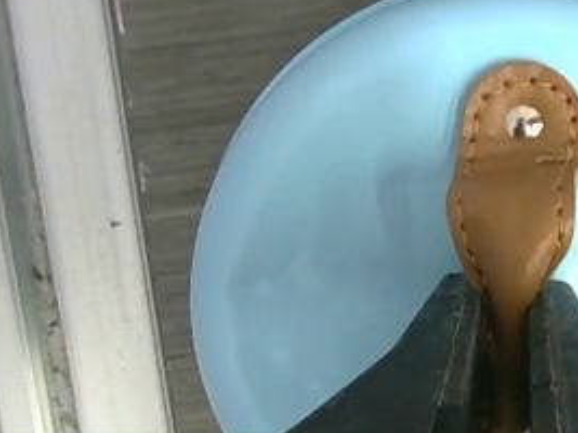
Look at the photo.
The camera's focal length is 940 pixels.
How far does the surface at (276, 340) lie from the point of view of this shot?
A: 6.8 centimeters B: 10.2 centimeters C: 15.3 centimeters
C: 15.3 centimeters
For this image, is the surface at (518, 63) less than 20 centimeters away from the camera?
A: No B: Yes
B: Yes
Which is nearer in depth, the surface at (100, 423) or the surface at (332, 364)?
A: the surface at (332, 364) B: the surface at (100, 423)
A: the surface at (332, 364)
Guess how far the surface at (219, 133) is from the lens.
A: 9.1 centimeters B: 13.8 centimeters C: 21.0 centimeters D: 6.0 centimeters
C: 21.0 centimeters
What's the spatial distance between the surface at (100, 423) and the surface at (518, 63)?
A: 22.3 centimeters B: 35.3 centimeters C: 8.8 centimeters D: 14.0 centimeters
D: 14.0 centimeters
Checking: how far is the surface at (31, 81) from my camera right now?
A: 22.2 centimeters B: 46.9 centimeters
A: 22.2 centimeters
